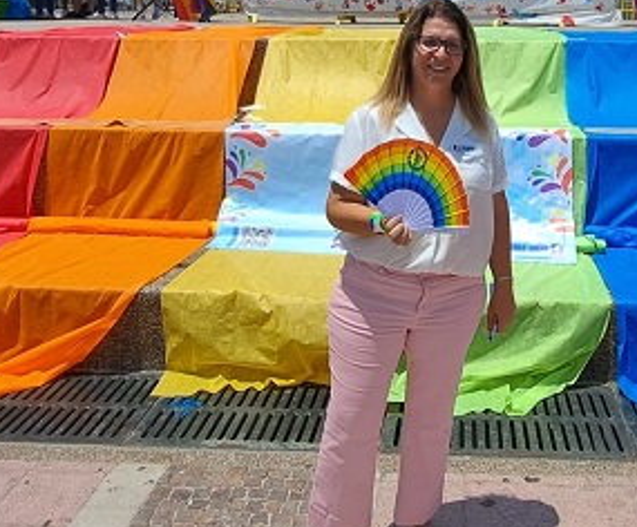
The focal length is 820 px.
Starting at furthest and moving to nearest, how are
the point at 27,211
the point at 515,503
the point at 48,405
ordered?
1. the point at 27,211
2. the point at 48,405
3. the point at 515,503

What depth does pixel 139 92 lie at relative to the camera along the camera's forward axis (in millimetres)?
5718

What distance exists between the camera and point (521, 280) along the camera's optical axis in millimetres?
4050

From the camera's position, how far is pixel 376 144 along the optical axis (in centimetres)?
234

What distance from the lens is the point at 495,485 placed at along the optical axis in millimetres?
3166

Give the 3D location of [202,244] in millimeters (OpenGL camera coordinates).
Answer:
(-642, 120, -4784)

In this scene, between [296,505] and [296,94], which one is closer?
[296,505]

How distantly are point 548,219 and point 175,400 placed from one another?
85.1 inches

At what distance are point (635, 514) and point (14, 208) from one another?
3.90 m

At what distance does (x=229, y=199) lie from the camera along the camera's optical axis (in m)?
4.94

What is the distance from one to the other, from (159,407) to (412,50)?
2253 millimetres

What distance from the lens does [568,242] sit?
435cm

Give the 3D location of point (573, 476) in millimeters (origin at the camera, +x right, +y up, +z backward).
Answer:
(986, -818, -3183)

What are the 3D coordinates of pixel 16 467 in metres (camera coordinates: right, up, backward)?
(-1.15, -0.77, -3.49)

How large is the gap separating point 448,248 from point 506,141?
247 centimetres

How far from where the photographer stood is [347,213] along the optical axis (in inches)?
91.0

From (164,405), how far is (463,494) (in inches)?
59.5

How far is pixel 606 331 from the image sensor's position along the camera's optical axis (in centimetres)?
374

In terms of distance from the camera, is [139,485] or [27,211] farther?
[27,211]

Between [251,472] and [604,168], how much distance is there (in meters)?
2.59

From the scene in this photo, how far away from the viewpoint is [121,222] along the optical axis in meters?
5.03

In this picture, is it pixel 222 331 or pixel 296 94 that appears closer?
pixel 222 331

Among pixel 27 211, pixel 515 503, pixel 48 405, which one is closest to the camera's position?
pixel 515 503
